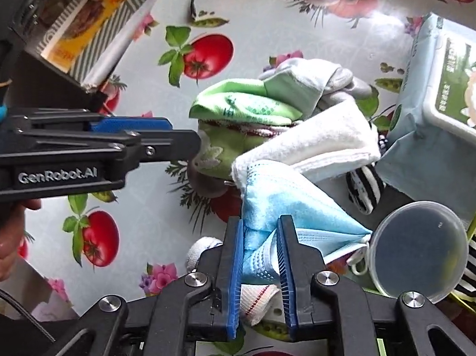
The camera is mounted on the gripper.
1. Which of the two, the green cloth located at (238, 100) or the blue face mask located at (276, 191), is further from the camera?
The green cloth.
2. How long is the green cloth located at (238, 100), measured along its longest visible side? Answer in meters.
Around 0.076 meters.
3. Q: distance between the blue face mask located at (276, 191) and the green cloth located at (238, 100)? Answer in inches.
Around 4.0 inches.
